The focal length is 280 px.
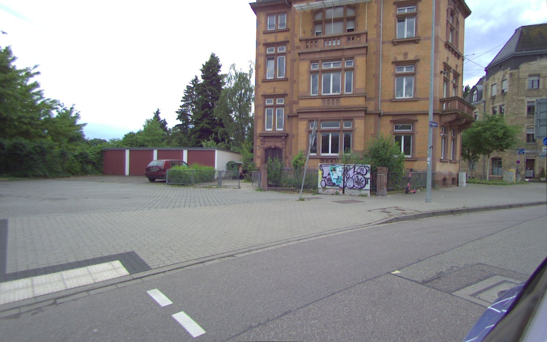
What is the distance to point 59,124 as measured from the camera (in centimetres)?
2616

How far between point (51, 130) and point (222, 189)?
20886 millimetres

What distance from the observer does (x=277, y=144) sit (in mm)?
20625

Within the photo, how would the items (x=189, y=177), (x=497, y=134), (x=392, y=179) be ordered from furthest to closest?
(x=497, y=134) → (x=189, y=177) → (x=392, y=179)

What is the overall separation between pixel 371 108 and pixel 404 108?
7.07ft

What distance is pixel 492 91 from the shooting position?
43023mm

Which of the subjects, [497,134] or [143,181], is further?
[497,134]

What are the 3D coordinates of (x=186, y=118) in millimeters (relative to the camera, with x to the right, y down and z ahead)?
(-18337, -10307, 62024)

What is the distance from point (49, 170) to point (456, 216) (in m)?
24.7

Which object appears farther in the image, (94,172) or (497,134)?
(497,134)

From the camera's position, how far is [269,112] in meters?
23.5

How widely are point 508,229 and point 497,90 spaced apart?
152 feet

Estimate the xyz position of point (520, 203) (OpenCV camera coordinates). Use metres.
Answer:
(10.48, 1.42, 11.80)

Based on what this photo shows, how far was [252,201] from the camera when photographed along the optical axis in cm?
1009

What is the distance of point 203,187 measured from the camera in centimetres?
1562

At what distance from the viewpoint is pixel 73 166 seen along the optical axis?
2197 cm

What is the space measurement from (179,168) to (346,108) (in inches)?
421

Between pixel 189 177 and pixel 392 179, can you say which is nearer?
pixel 392 179

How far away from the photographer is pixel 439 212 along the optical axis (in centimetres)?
925

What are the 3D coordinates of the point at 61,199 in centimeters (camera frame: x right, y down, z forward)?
(-782, 115, 1060)

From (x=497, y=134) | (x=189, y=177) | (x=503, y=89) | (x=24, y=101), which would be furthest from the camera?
(x=503, y=89)

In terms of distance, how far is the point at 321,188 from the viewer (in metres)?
13.4

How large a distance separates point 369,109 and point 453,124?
6.27 meters
